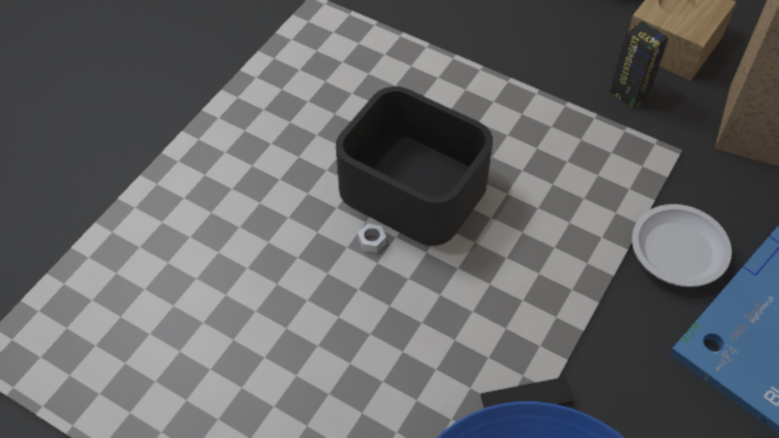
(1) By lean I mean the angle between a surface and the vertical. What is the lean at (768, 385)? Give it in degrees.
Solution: 90
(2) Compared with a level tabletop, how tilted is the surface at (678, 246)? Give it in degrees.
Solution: 0
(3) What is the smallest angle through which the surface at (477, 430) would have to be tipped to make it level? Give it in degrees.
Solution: 50
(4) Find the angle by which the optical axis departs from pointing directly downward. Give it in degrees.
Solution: 35
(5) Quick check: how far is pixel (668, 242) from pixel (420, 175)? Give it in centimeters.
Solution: 20.3
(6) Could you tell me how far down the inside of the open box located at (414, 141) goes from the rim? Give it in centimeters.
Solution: 5.2
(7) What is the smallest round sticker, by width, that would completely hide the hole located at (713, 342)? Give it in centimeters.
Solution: 1.5
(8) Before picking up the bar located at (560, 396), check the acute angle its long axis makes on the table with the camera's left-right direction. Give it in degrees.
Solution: 12
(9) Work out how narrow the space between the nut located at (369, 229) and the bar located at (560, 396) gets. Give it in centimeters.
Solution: 14.1
